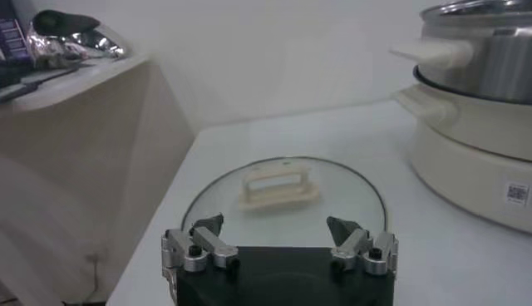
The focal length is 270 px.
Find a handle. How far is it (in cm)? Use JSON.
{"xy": [440, 53], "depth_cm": 26.2}
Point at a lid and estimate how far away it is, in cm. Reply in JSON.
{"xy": [276, 198], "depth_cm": 36.4}
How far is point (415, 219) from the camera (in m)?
0.337
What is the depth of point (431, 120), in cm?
30.6
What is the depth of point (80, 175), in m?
0.799
